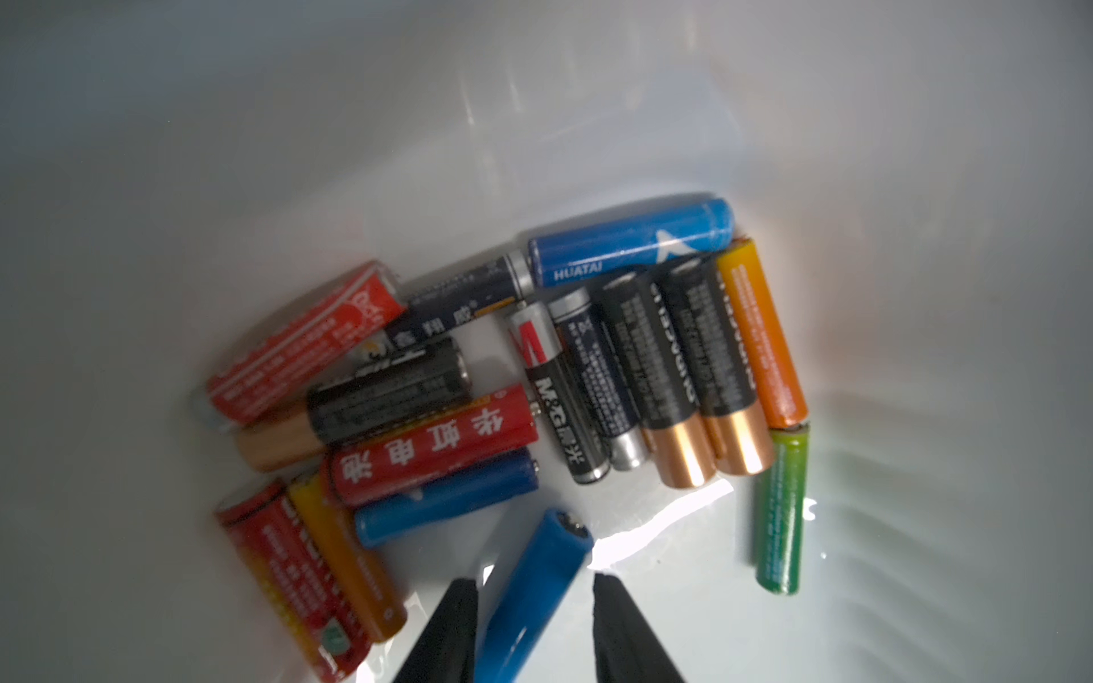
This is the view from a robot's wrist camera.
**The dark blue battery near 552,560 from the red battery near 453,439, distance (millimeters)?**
37 millimeters

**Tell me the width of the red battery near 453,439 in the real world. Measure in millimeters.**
13 millimeters

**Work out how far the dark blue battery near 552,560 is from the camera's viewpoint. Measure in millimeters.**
92 millimeters

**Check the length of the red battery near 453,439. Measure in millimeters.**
48 millimeters

